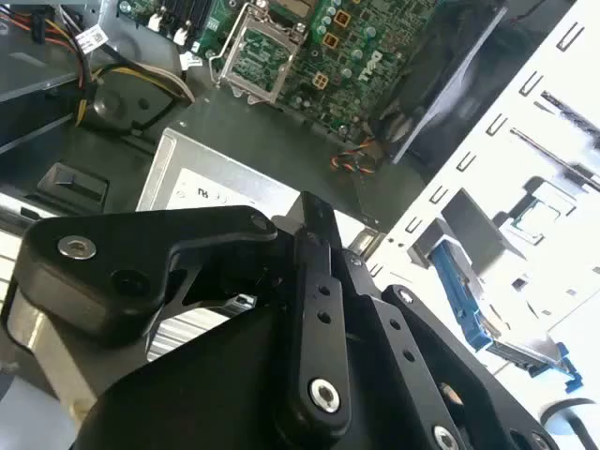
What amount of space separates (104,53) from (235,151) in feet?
0.61

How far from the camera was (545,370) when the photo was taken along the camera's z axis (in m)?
0.30

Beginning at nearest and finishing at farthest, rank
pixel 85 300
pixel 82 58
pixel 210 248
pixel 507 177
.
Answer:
pixel 85 300 < pixel 210 248 < pixel 82 58 < pixel 507 177

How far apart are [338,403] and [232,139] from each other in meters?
0.20

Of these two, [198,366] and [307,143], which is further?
[307,143]

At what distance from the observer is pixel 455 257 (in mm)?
365

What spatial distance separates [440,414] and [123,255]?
6.8 centimetres

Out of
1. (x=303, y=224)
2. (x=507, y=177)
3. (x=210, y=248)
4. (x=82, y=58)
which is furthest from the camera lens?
(x=507, y=177)

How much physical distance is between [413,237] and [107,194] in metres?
0.19

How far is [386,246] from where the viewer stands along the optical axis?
22.0cm

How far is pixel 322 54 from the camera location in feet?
1.02

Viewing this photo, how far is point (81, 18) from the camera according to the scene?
0.30m

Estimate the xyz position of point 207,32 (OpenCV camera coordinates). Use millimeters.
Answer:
(-76, -158, 303)

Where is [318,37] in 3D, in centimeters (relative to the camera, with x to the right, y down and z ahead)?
(1.6, -15.4, 30.4)

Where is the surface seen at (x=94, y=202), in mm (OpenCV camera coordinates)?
(-126, -14, 226)

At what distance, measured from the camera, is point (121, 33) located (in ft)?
1.02

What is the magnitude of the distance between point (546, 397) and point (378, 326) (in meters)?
2.29

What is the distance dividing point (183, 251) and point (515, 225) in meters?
0.40

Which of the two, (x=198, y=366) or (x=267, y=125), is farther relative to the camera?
(x=267, y=125)

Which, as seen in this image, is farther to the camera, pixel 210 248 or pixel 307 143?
pixel 307 143

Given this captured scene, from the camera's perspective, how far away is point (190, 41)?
0.958ft

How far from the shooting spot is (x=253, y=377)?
68 mm

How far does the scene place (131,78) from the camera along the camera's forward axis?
12.99 inches
